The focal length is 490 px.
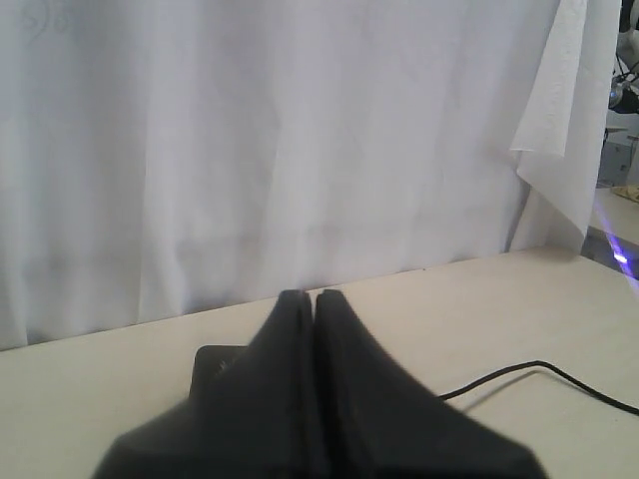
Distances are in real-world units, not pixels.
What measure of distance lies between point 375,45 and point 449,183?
293 mm

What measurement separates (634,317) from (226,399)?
937 mm

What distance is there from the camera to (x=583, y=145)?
946 mm

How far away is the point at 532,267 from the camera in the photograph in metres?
0.96

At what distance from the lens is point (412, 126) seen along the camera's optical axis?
0.77 m

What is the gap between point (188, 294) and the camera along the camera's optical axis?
0.68 m

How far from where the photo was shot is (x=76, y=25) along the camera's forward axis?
503mm

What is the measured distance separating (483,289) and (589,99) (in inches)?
16.02

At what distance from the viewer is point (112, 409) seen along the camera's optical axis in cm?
51.3

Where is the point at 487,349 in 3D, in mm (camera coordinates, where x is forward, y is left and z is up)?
(682, -234, -183)

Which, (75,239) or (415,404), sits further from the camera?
(75,239)

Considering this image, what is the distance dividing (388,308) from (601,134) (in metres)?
0.55

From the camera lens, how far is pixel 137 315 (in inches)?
25.51

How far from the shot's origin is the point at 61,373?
55.2 cm

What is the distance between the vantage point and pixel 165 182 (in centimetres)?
60.4

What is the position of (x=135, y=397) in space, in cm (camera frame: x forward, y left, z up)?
(53.3, 19.6, -19.4)

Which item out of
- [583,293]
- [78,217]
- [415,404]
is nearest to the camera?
[415,404]

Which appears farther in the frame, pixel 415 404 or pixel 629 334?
pixel 629 334

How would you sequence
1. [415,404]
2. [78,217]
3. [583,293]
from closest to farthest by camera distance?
[415,404] < [78,217] < [583,293]

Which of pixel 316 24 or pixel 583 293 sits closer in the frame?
pixel 316 24

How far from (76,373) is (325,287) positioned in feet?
1.23

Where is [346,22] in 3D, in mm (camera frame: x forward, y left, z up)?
(649, -38, 256)

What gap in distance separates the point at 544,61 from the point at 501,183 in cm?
22.4
